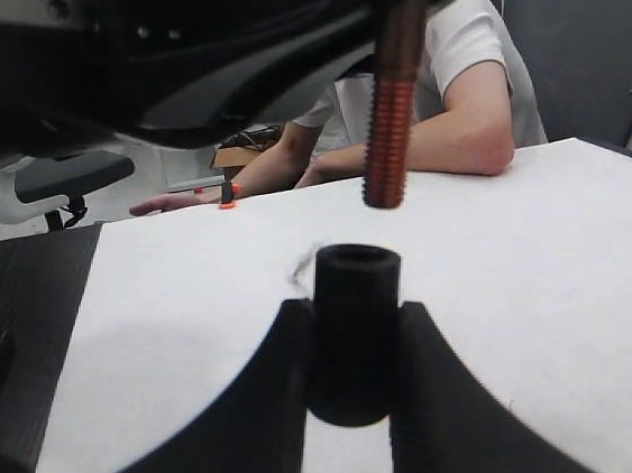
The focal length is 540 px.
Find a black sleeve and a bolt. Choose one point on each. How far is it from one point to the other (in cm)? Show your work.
Black sleeve: pixel (355, 293), depth ~ 9.9 cm
Bolt: pixel (388, 133), depth ~ 9.9 cm
Difference in the image plane ~ 3.0 cm
Depth difference = 9.9 - 9.9 = 0.0 cm
Total distance = sqrt(difference in the image plane**2 + depth difference**2) = sqrt(3.0**2 + 0.0**2) = 3.0 cm
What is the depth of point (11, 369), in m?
0.355
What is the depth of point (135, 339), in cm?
37.4
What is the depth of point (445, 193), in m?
0.574
